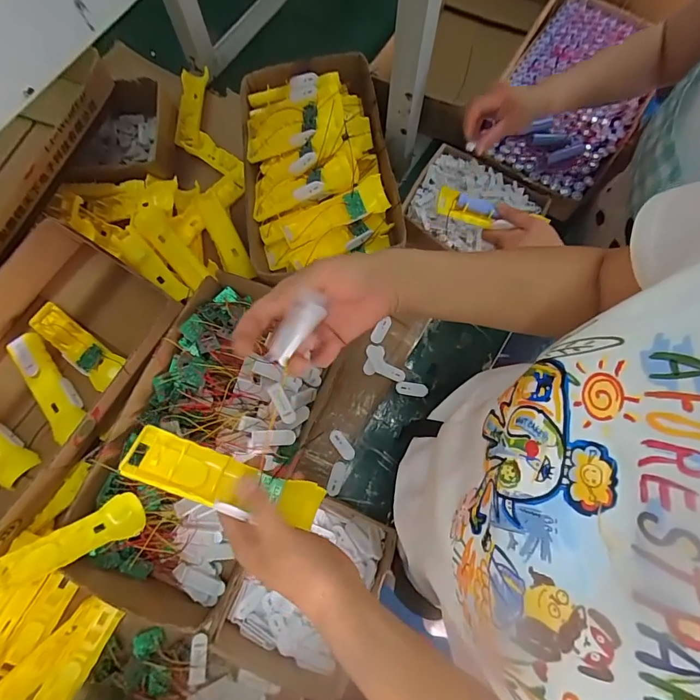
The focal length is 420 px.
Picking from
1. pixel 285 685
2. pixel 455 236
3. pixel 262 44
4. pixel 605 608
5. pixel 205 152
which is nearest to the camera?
pixel 605 608

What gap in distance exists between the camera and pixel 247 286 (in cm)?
59.6

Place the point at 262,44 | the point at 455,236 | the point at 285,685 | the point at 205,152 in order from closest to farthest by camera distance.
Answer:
the point at 285,685 < the point at 455,236 < the point at 205,152 < the point at 262,44

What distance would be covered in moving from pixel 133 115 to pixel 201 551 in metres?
0.732

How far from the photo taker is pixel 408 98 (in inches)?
22.28

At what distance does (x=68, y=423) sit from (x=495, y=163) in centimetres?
72.1

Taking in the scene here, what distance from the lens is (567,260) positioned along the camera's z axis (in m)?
0.372

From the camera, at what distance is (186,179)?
0.752 metres

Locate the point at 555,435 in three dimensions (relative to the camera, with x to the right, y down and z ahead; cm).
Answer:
(11.2, 4.7, 22.8)

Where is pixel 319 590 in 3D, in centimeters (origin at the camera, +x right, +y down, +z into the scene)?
(-2.2, 16.8, 29.2)

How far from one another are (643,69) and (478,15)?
0.346m

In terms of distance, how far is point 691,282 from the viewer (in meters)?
0.198

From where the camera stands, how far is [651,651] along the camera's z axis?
0.163 meters

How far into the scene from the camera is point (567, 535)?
20.4cm

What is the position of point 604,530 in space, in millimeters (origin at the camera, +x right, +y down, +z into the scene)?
(119, 84, 195)

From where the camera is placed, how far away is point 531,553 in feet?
0.693

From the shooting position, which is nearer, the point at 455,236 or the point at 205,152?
the point at 455,236

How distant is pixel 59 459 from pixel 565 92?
0.767 metres

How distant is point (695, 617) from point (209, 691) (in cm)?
58.3

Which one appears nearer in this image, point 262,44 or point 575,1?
point 575,1

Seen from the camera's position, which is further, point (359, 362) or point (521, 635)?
point (359, 362)

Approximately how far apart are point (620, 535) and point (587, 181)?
616mm

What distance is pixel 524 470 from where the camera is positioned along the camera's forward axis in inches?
9.30
